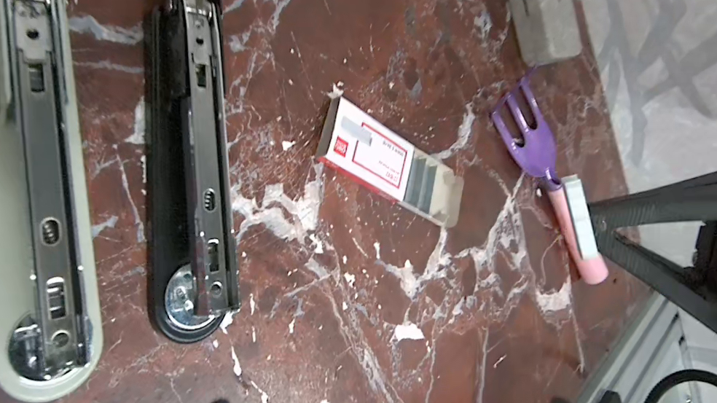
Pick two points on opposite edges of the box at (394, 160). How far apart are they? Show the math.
True size ≈ 4.1 cm
Edges: (376, 191), (406, 141)
Size in the image = √((406 − 376)² + (191 − 141)²) = 58 px
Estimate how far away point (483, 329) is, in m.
0.39
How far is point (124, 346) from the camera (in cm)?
22.0
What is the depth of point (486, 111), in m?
0.43
